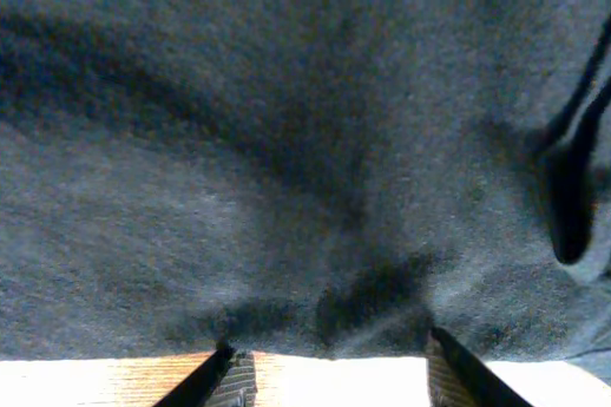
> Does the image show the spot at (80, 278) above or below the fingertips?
In the image, the spot at (80, 278) is above the fingertips.
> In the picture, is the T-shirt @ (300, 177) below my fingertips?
No.
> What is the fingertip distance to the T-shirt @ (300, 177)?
From the fingertips, the distance to the T-shirt comes to 46 millimeters.
